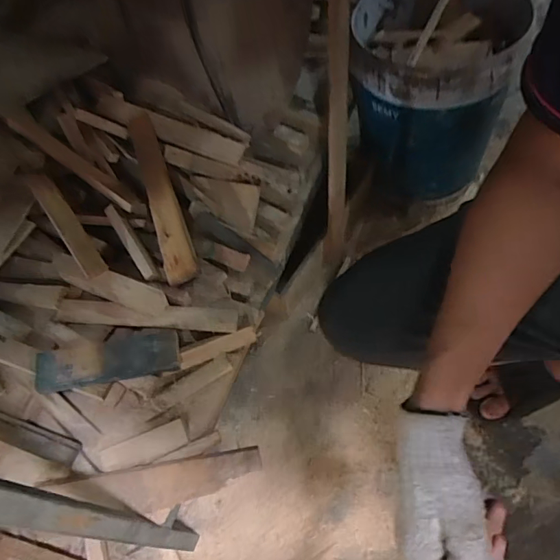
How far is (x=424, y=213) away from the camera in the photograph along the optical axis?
0.907 meters

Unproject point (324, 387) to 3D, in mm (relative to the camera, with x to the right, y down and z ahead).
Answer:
(75, 182, 764)

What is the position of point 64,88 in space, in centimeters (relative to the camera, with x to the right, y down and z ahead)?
(-36.1, -31.9, 75.5)

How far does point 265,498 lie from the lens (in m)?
0.680

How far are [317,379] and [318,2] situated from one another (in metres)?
0.688

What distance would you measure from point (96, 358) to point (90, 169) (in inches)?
11.29

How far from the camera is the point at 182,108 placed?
0.768 m

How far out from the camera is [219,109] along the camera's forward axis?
0.761 metres

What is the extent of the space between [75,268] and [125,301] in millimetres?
87

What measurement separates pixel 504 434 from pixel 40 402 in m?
0.663

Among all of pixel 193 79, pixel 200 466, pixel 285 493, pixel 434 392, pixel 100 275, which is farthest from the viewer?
pixel 193 79

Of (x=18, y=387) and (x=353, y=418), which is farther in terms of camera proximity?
(x=353, y=418)

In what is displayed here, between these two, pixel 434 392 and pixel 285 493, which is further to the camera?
pixel 285 493

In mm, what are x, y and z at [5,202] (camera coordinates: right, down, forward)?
(-363, -102, 597)

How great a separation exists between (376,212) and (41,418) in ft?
2.182

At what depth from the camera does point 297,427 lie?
734 millimetres

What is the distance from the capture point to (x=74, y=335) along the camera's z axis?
60.3cm

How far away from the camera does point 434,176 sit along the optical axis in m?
0.848

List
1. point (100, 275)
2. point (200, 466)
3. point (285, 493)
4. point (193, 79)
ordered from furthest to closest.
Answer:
point (193, 79) → point (285, 493) → point (100, 275) → point (200, 466)

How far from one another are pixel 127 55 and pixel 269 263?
451 mm

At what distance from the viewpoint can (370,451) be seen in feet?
2.317

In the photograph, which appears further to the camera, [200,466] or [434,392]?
[200,466]

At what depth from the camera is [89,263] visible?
2.000ft
